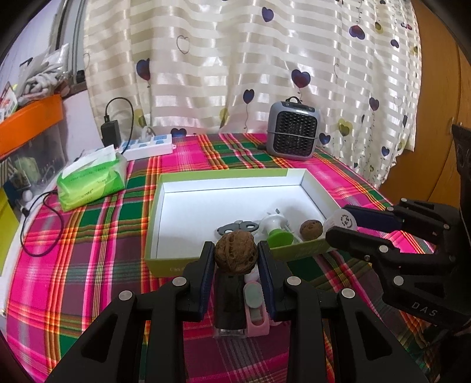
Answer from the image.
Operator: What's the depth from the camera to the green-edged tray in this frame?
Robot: 150 millimeters
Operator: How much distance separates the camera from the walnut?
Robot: 103 millimeters
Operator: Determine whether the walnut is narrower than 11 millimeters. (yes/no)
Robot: No
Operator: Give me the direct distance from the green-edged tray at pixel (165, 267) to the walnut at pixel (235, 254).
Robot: 86 millimeters
